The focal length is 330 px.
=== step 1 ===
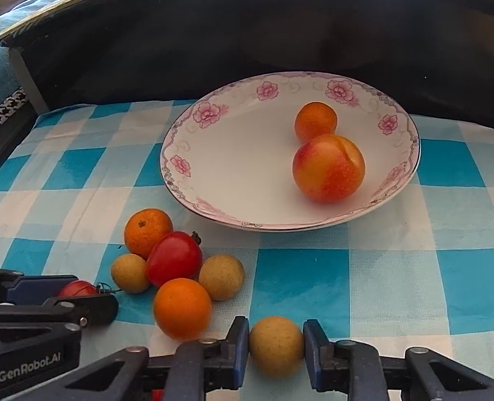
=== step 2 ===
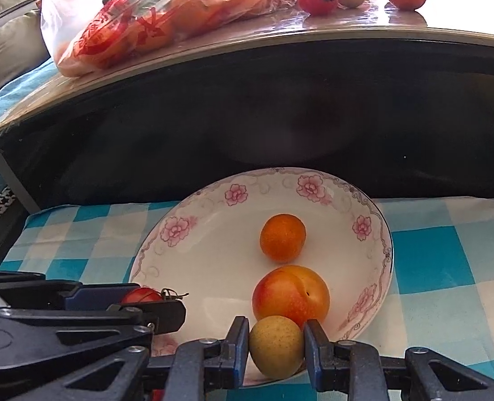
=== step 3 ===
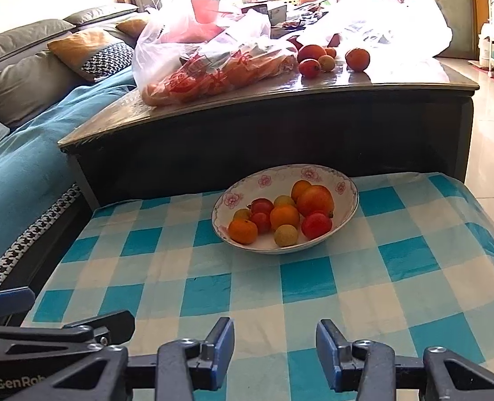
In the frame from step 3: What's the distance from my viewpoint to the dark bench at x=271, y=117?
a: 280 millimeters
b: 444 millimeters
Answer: b
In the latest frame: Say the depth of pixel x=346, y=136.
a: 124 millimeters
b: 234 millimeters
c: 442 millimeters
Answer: c
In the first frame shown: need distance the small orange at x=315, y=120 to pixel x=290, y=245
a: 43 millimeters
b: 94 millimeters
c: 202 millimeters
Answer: b
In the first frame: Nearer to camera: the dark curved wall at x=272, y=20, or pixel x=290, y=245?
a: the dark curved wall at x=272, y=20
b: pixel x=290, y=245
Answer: b
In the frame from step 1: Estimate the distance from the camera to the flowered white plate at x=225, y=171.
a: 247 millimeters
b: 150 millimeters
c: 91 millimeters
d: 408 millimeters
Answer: a
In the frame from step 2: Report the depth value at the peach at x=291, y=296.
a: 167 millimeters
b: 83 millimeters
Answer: a
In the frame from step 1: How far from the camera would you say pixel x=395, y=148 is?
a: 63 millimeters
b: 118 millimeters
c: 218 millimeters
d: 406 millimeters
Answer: c
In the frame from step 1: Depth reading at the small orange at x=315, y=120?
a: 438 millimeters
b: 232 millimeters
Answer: b
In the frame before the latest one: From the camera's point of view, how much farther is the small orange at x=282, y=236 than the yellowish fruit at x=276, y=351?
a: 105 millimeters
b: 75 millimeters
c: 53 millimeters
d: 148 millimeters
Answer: a
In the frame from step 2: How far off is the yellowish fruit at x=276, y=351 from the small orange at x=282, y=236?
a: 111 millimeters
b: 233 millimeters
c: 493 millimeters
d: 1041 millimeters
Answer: a
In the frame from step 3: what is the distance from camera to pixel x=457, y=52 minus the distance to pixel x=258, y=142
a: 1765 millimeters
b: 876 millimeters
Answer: a
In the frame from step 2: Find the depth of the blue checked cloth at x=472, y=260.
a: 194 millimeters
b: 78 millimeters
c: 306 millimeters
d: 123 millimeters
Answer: a
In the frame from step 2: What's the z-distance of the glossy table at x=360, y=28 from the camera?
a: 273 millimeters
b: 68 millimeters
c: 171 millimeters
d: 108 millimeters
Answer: c
